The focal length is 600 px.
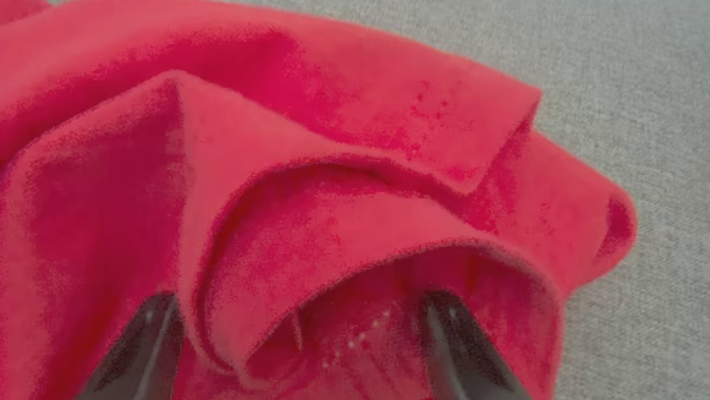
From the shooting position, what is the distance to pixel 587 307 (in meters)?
0.14

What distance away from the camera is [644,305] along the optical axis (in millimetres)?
146

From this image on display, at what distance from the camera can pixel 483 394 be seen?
0.259ft

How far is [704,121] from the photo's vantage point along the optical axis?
0.19 metres
